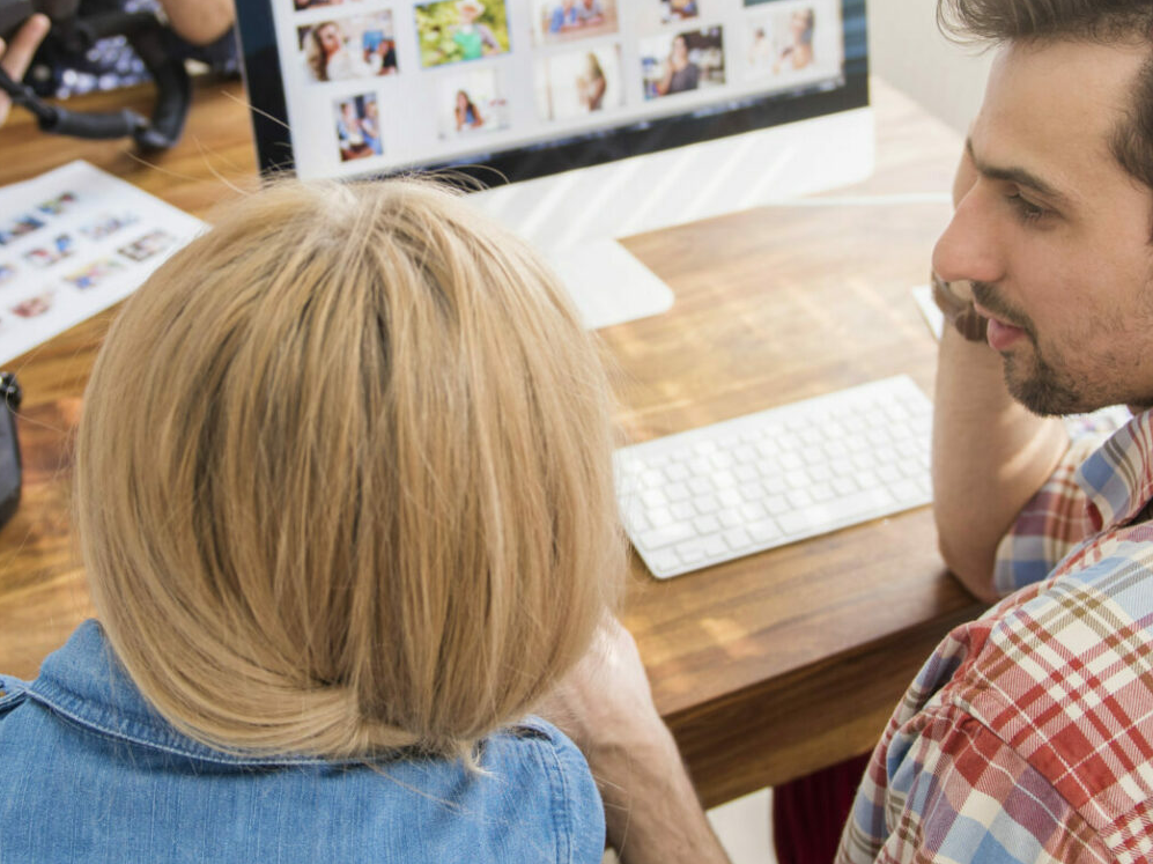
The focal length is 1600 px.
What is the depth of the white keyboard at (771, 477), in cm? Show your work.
Endpoints: (620, 519), (931, 435)
True size ≈ 25.3 cm
Size in the image = √((931 − 620)² + (519 − 435)²) = 322 px
Distance = focal length × true size ÷ size in the image = 1600 × 25.3 ÷ 322 = 125.7 cm
